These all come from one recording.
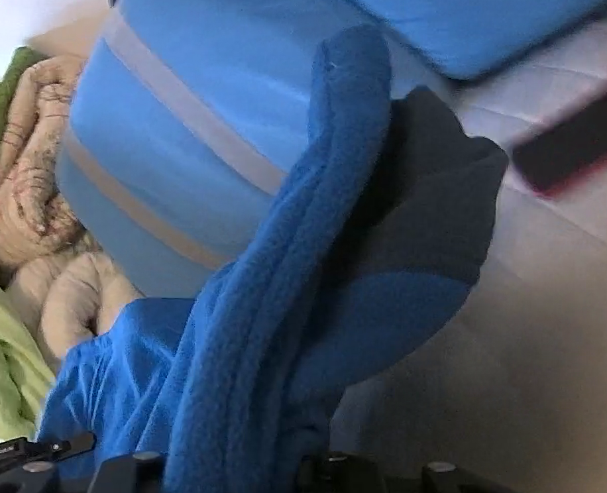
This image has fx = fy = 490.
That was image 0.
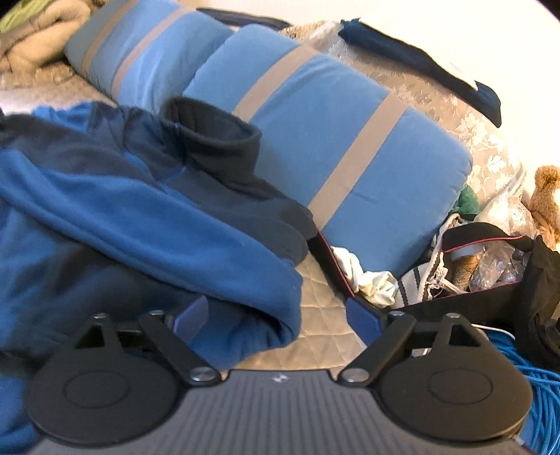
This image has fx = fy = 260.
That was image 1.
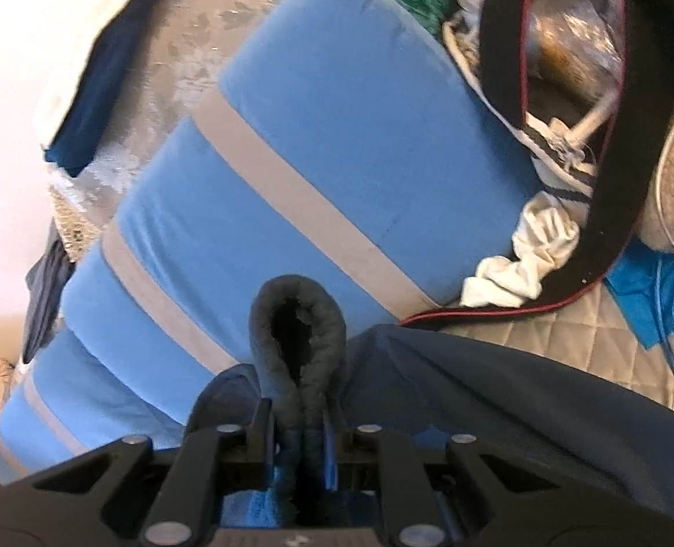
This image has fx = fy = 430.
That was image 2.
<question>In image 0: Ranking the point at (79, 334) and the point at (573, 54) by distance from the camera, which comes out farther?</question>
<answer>The point at (79, 334).</answer>
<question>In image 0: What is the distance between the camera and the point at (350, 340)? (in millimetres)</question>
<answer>About 107 millimeters.</answer>
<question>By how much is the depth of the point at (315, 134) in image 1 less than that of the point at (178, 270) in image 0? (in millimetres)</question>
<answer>291 millimeters.</answer>
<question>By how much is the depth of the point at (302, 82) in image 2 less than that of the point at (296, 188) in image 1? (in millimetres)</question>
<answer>73 millimeters.</answer>
